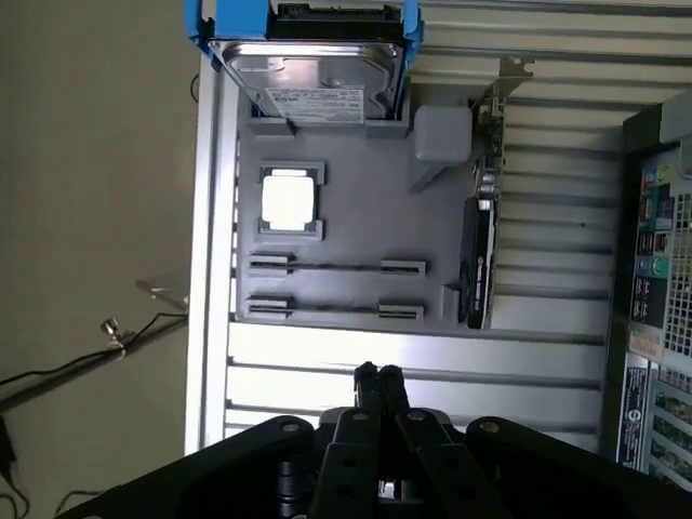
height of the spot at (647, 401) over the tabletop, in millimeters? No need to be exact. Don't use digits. Sixteen millimetres
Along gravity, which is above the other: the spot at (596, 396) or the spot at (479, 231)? The spot at (479, 231)
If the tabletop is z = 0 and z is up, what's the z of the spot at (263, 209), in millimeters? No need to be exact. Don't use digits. Twenty-three millimetres
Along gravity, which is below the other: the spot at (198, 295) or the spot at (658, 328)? The spot at (198, 295)
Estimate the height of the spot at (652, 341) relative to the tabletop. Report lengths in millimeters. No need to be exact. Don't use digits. Forty-five millimetres
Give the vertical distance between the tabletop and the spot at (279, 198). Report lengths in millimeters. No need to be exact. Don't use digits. Twenty-four millimetres
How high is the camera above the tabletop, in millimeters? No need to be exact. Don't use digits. Three hundred sixty-eight millimetres
